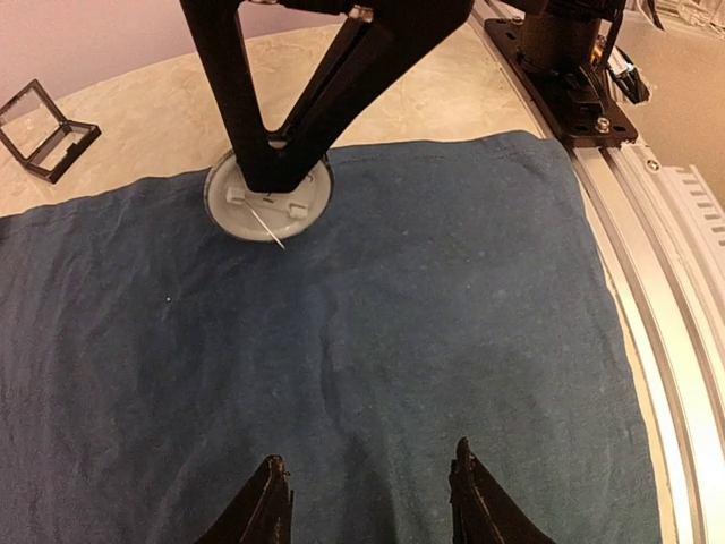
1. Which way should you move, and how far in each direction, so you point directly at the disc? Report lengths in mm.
left by 41 mm and up by 50 mm
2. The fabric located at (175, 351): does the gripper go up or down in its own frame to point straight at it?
down
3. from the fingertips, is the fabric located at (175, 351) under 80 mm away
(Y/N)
N
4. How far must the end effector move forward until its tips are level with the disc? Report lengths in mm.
about 60 mm
